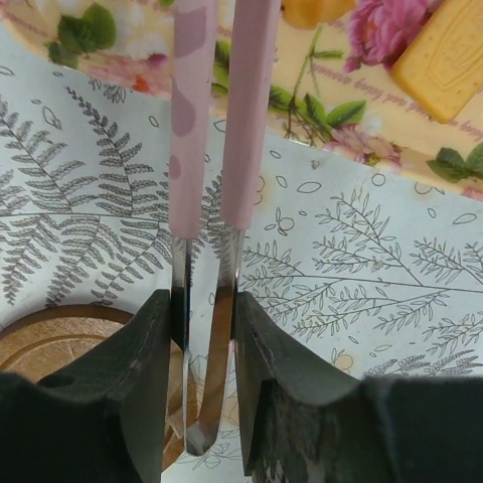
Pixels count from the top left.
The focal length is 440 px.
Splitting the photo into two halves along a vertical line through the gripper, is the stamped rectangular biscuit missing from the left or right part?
Left
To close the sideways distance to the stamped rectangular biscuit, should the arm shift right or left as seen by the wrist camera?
Right
